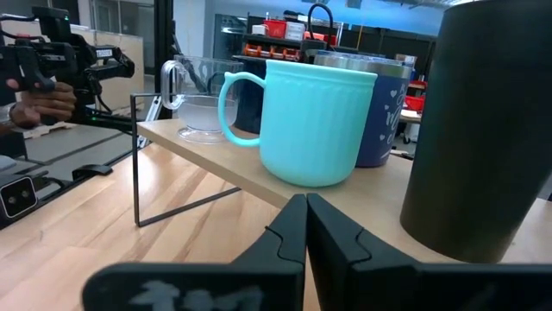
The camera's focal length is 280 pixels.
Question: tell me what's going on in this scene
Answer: a few cups and mugs are lined up on a small wooden shelf with a metal frame, sitting on a wood tabletop. a black gripper is pointed at them from the bottom of the view, and a hand is holding some dark equipment off to the left. there's shelving with red bins in the background.

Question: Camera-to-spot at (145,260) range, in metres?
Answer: 0.325

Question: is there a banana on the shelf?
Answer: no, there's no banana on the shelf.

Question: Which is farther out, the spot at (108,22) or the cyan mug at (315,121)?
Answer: spot at (108,22)

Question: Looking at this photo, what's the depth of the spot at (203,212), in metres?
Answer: 0.438

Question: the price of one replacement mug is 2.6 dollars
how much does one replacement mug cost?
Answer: one replacement mug costs 2.6 dollars.

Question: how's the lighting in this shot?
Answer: bright indoor light, fairly even

